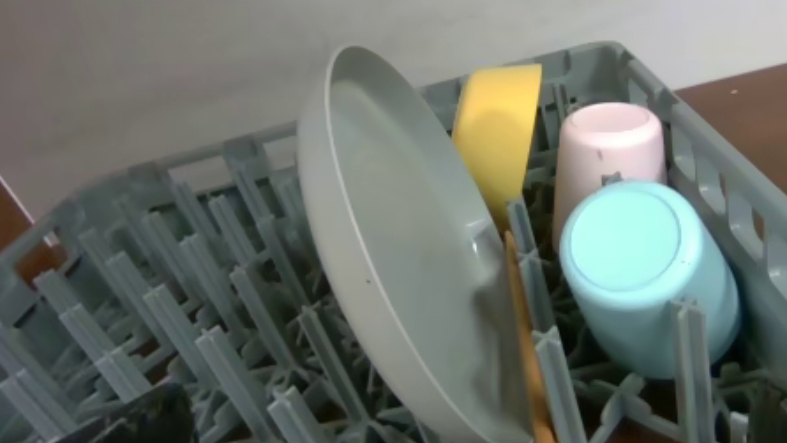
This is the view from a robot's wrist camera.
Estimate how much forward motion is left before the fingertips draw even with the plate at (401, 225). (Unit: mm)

~179 millimetres.

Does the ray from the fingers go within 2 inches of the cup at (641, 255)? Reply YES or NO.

NO.

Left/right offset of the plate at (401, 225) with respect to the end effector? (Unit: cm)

3.6 centimetres to the left.

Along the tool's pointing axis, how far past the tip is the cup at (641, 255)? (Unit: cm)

~12.2 centimetres.

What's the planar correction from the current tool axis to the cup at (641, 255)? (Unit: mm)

65 millimetres to the right, 42 millimetres down.

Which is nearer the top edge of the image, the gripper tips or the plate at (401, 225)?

The plate at (401, 225).

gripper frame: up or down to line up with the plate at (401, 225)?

Down.

